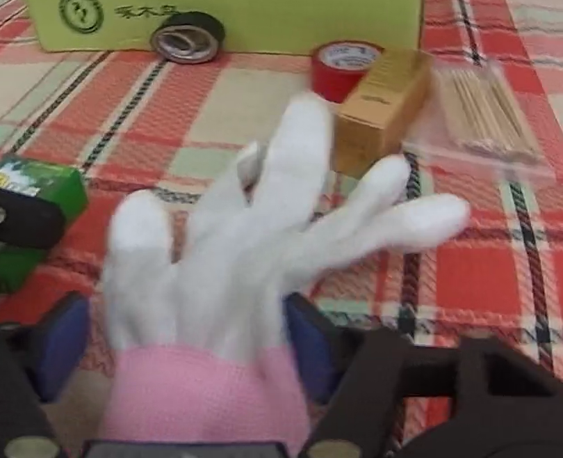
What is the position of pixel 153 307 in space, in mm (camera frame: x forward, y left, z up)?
(140, 35, -22)

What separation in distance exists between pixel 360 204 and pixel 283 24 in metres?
0.18

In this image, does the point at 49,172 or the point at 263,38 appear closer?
the point at 49,172

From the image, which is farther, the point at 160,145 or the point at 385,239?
the point at 160,145

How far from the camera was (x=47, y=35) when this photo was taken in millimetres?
336

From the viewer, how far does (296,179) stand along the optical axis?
0.17m

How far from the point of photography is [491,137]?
0.24 meters

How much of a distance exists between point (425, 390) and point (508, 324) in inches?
3.73

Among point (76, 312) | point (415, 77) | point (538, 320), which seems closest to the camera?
point (76, 312)

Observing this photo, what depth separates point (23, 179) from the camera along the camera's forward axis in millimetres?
194

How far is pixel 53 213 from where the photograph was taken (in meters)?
0.17

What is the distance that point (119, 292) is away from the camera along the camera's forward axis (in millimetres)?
144

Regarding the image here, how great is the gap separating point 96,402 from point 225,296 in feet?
0.18

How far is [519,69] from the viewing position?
0.991 ft

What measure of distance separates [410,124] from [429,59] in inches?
1.53

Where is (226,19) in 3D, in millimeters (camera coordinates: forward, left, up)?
(311, 32, 134)

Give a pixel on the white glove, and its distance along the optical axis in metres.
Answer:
(251, 241), 0.158 metres

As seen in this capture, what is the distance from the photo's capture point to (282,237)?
16.1 cm
